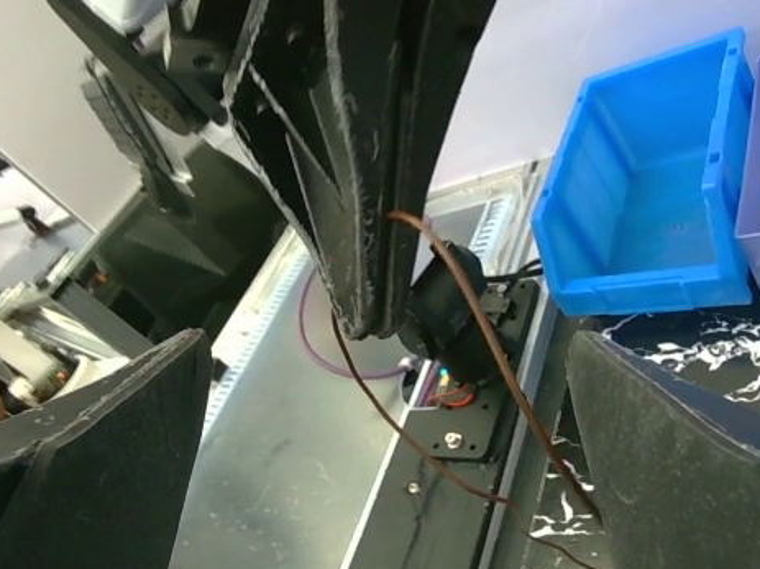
Is the bright blue bin seen at <636, 212> more than 60 millimeters in width? Return a boolean. -> true
How far is the bright blue bin seen at <636, 212> from me, looking through this camera in mm? -> 639 millimeters
